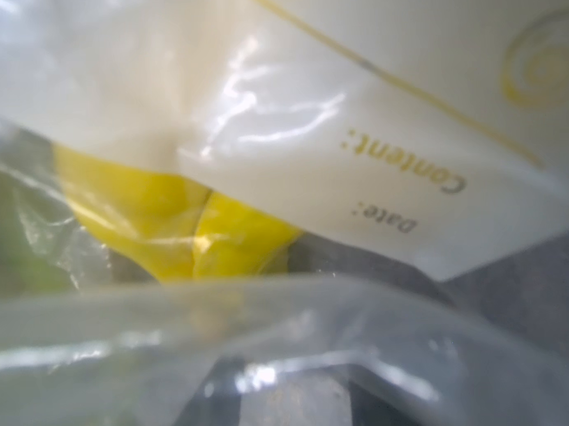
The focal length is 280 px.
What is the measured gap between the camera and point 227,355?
152 mm

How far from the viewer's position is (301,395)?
0.432ft

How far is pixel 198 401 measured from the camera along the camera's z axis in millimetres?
72

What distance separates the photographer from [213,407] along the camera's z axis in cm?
7.0

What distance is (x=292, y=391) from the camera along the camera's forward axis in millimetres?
134

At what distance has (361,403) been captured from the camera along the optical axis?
0.081 meters

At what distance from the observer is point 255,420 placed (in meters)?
0.138
